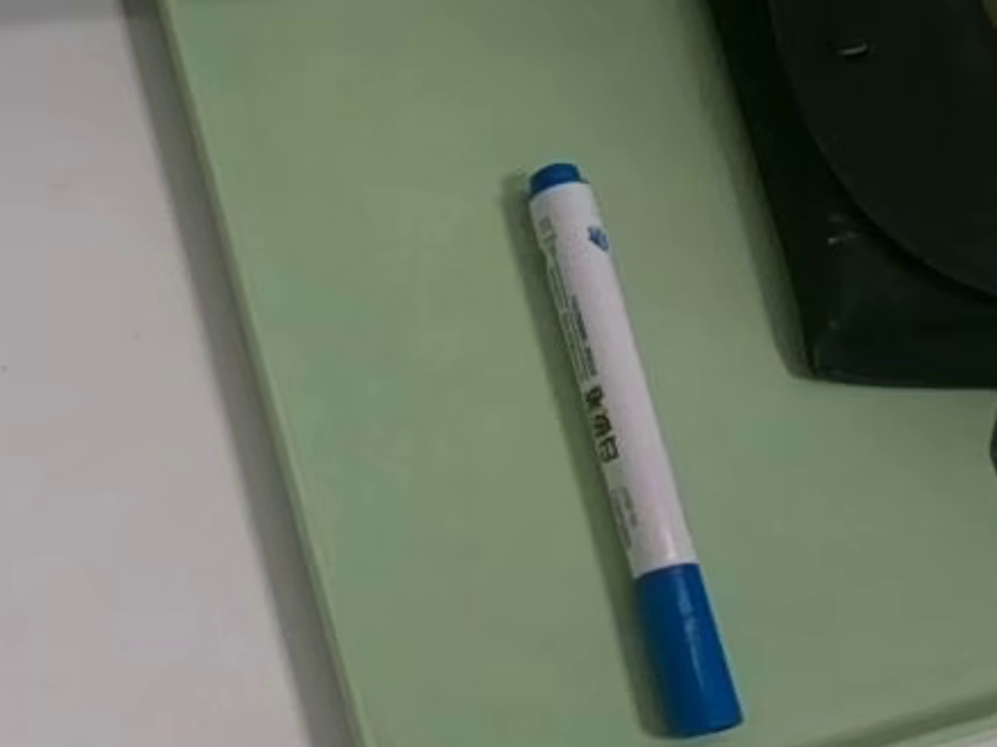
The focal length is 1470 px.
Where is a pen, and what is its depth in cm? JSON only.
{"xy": [621, 439], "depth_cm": 34.6}
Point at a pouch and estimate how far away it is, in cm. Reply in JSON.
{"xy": [880, 98], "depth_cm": 37.8}
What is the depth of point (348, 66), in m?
0.382
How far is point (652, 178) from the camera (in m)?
0.393
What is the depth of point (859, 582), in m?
0.364
